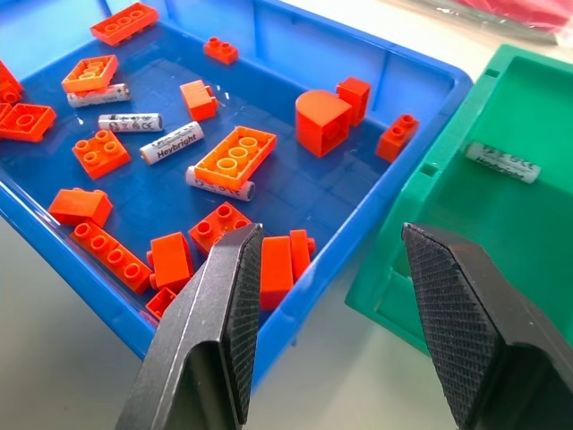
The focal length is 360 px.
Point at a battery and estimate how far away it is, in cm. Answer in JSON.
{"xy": [171, 141], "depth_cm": 25.8}
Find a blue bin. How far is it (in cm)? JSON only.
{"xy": [376, 54], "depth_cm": 24.0}
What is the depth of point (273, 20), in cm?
27.4
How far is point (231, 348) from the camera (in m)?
0.062
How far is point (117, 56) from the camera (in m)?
0.333
